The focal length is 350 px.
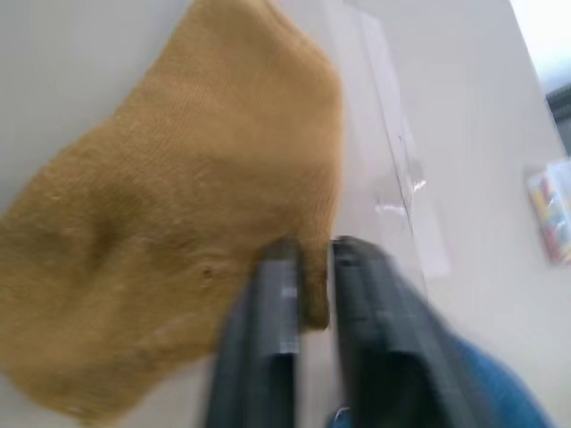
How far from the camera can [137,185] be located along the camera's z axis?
90mm

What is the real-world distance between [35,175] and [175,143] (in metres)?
0.035

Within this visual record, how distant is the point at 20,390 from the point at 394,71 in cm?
26.6

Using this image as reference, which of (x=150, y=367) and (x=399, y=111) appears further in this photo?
(x=399, y=111)

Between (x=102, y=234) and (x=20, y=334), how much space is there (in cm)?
2.6

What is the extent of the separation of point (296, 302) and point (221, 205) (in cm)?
4.3

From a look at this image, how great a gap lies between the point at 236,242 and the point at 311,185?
0.032m

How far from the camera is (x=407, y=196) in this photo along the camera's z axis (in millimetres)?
215

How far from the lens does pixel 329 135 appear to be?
0.425ft

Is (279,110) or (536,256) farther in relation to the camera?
(536,256)

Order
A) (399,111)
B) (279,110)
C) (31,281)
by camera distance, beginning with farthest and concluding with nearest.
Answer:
(399,111) → (279,110) → (31,281)

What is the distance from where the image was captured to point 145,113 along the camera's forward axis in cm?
10.0

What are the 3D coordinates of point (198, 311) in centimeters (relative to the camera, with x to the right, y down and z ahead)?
(-2.1, 2.5, 9.0)

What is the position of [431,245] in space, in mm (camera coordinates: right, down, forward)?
(92, 19, 216)

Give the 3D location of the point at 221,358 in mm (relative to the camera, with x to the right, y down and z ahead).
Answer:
(-10, 25, 60)

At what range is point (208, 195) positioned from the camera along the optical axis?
100mm

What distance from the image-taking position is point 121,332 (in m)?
0.081

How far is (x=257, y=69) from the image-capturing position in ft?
0.411

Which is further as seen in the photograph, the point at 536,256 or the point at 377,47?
the point at 536,256

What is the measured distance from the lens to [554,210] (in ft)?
1.152

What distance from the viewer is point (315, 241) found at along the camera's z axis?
103 mm

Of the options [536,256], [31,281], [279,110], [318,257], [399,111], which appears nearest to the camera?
[31,281]

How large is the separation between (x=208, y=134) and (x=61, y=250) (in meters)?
0.051
